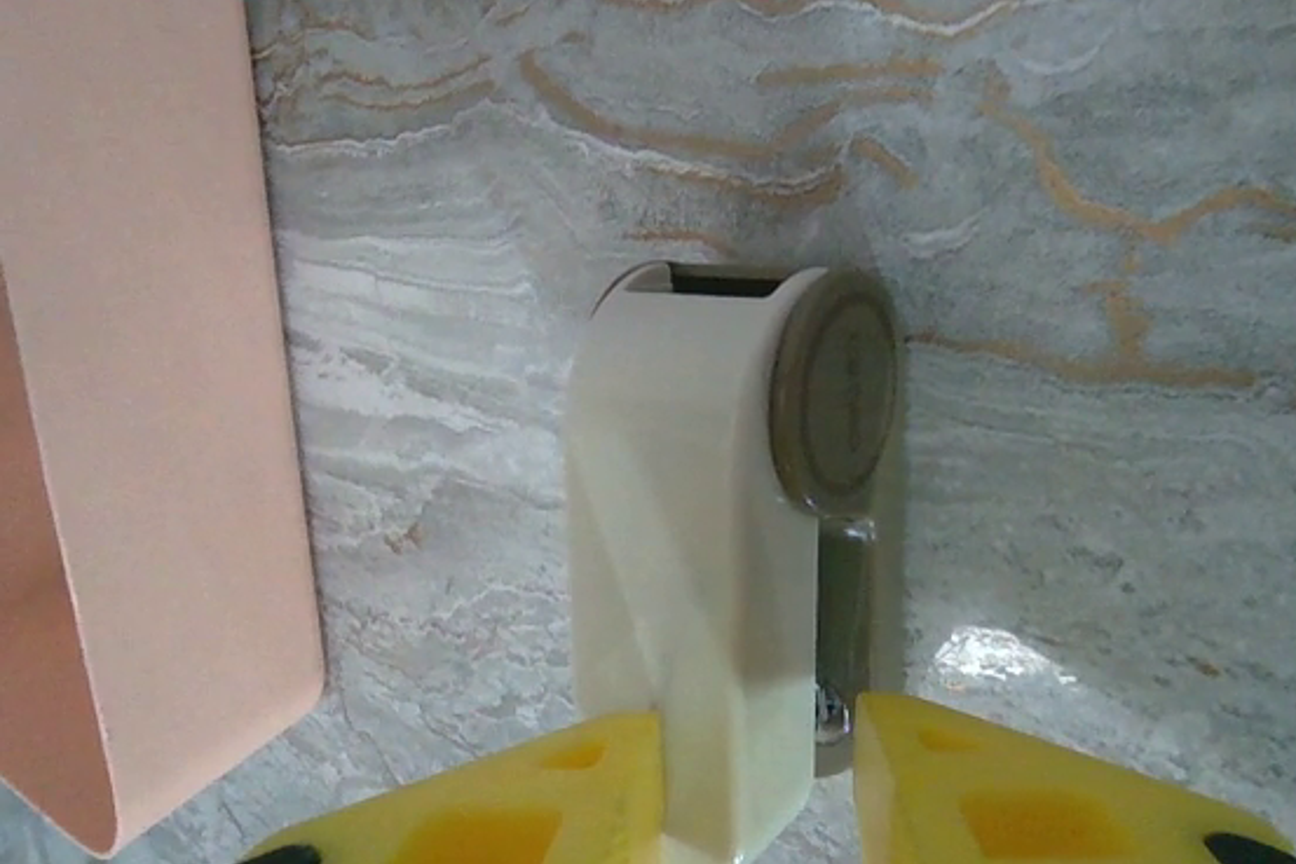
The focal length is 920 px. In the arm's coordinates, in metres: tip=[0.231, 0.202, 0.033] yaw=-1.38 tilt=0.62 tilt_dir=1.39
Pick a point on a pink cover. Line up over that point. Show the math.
Pink cover: pixel (158, 605)
Where the gripper would land: (763, 743)
Offset right in the picture ≈ -0.119 m
Offset up in the picture ≈ -0.012 m (measured parallel to the ground, though from here the point appears above the landing spot)
Picture right, in the arm's axes = (cos(yaw), sin(yaw)) = (cos(-1.38), sin(-1.38)) = (0.190, -0.982)
Picture up, in the arm's axes = (-sin(yaw), cos(yaw)) = (0.982, 0.190)
Move = offset right * picture right + offset up * picture up = -0.119 * (0.190, -0.982) + (-0.012) * (0.982, 0.190) = (-0.034, 0.115) m
New position = tip + move = (0.231, 0.202) + (-0.034, 0.115) = (0.197, 0.317) m
Length of the move = sqrt((-0.034)^2 + 0.115^2) = 0.120 m
Lined up already (within 0.02 m)? 0.120 >= 0.02, so no
